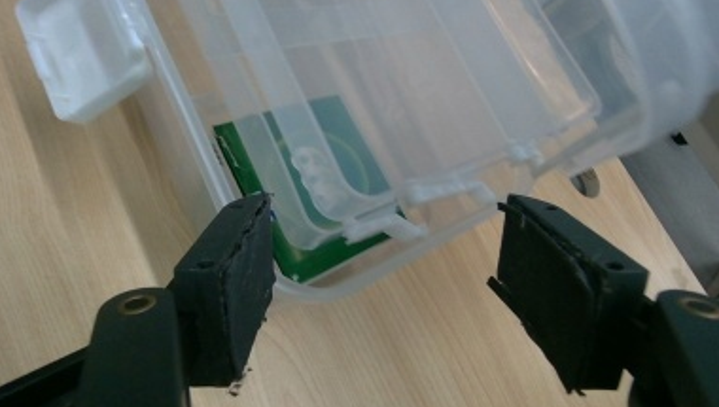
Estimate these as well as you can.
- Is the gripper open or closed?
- The gripper is open.
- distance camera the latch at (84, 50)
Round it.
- 19 cm
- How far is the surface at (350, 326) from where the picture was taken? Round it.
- 27 cm
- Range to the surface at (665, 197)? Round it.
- 170 cm
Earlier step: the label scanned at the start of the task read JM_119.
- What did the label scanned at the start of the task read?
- JM_119
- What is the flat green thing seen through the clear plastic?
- A green circuit board
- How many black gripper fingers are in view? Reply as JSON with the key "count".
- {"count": 2}
